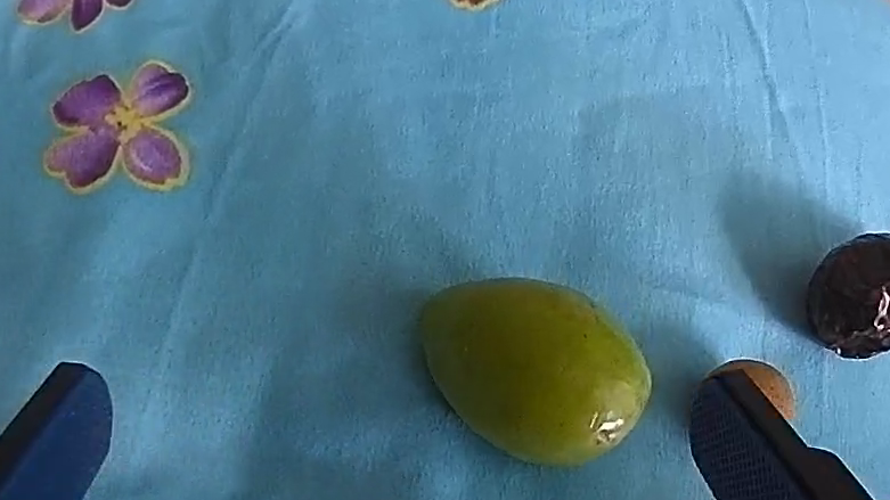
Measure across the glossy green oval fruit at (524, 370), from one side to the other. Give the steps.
Physical span: about 3.7 cm
Edge pixels: (468, 427), (594, 301)
Span in the image = sqrt((594 - 468)^2 + (427 - 301)^2) = 178 px
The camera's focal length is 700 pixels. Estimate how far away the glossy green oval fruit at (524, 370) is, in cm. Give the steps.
Distance from the camera = focal length * physical span / span in the image = 700 * 3.7 / 178 = 14.6 cm
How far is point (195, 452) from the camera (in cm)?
13.6
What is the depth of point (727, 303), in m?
0.173
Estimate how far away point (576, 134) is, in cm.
19.5
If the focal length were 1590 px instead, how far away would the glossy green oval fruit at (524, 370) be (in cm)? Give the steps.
Distance from the camera = focal length * physical span / span in the image = 1590 * 3.7 / 178 = 33.1 cm
